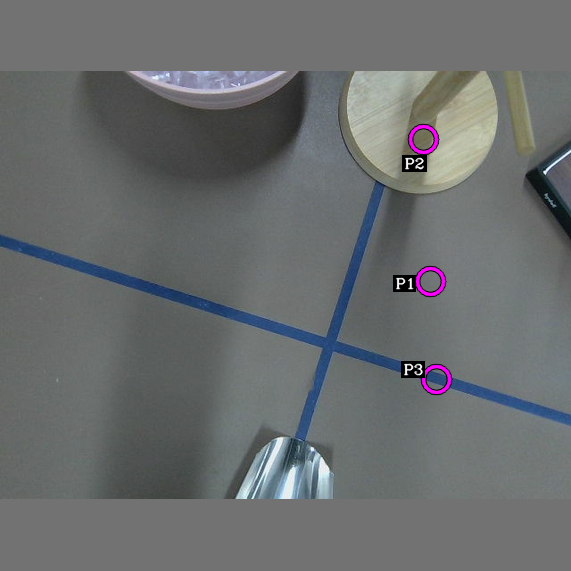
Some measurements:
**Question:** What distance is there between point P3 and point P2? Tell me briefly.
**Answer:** The straight-line distance between point P3 and point P2 is 0.223m.

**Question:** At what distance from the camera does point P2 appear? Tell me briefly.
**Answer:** Point P2 is at a depth of 0.379m.

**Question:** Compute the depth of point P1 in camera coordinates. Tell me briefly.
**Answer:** The distance between the lens and point P1 is 0.386m.

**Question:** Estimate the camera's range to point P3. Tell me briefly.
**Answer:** The distance between the lens and point P3 is 0.382m.

